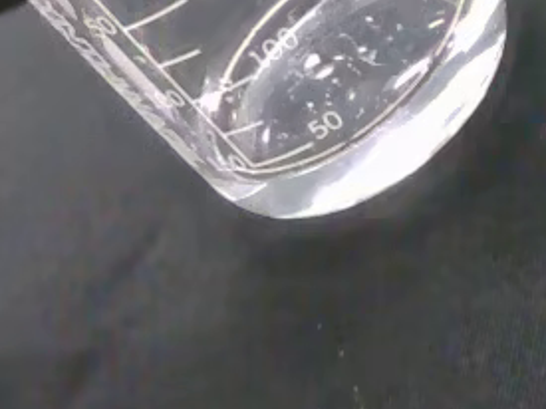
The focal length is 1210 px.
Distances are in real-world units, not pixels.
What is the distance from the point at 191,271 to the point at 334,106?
48 mm

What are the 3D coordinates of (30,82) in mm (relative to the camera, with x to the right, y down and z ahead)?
(-63, -32, 314)

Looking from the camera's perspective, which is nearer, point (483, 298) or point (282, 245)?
point (483, 298)

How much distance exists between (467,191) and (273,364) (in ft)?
0.138

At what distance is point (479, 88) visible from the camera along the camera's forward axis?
206 millimetres

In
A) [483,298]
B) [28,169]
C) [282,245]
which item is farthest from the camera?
[28,169]

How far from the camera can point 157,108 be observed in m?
0.204

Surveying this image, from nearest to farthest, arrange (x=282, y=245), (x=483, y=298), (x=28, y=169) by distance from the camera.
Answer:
(x=483, y=298)
(x=282, y=245)
(x=28, y=169)

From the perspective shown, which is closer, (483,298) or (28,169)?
(483,298)

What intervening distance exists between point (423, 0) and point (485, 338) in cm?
5.5

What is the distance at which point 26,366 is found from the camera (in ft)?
0.785

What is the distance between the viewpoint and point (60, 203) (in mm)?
270

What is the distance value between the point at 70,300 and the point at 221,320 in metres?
0.045

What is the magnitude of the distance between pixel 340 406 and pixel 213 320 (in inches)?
1.47

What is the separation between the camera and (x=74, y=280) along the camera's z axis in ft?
0.812

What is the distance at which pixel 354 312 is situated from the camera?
0.644 ft

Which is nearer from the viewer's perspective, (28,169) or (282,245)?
(282,245)

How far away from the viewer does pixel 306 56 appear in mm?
191

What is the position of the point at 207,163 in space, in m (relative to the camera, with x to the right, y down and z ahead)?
(-0.011, -0.007, 0.213)

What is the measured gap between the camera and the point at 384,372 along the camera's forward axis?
0.185 m

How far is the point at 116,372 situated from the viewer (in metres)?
0.221

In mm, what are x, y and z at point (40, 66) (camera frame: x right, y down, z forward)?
(-61, -36, 316)

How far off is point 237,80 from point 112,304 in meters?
0.063
